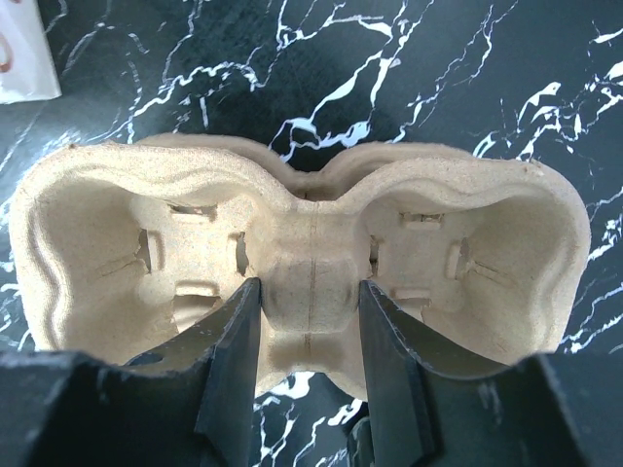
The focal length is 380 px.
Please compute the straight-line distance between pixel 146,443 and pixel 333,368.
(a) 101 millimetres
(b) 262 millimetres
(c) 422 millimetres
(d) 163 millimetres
a
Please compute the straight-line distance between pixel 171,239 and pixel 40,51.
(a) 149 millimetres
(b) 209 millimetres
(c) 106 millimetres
a
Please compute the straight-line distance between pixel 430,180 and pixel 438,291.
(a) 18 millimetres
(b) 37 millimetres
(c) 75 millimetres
c
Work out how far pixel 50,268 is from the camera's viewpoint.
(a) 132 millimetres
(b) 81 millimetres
a
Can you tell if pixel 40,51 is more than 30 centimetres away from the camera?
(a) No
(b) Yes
a
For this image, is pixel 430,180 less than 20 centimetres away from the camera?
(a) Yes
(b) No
a
